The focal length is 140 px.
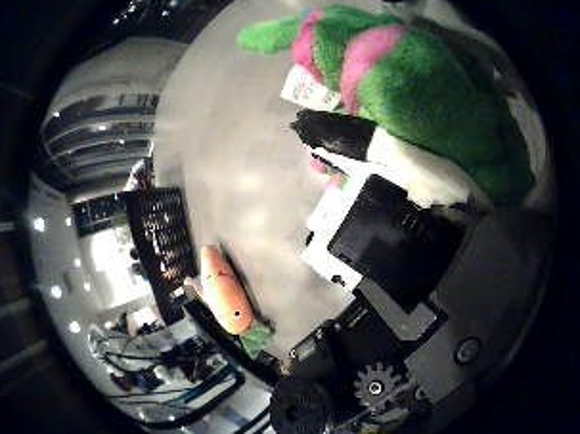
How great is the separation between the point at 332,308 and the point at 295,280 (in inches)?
2.00

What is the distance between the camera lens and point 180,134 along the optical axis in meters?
0.258

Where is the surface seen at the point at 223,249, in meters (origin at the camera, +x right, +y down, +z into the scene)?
(-0.113, 0.056, 0.230)

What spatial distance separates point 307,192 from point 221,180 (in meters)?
0.136

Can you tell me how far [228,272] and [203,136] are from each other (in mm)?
226

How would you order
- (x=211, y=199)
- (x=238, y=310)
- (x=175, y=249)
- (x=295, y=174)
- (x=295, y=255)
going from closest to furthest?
(x=295, y=174) < (x=295, y=255) < (x=238, y=310) < (x=211, y=199) < (x=175, y=249)

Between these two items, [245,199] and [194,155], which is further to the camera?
[194,155]

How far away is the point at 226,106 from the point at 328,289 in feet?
0.855

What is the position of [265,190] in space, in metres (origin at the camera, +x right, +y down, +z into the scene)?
(-0.026, -0.028, 0.149)

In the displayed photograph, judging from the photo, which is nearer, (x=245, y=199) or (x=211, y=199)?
(x=245, y=199)

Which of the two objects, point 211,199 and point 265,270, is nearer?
point 265,270

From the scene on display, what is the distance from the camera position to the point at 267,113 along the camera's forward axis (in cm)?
12.6

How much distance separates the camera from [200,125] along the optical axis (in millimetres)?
203

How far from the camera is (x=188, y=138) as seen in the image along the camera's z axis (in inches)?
9.27

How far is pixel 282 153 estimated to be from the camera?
0.128m

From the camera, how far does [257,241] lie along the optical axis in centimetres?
17.4

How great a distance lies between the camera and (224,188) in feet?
0.620

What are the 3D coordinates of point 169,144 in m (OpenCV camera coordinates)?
(-0.366, -0.213, 0.319)

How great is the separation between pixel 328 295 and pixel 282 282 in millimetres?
58

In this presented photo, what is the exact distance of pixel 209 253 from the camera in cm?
20.1

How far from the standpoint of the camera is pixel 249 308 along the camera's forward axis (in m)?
0.212

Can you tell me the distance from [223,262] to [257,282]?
6.2 centimetres

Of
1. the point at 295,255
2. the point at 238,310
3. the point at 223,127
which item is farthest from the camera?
the point at 238,310
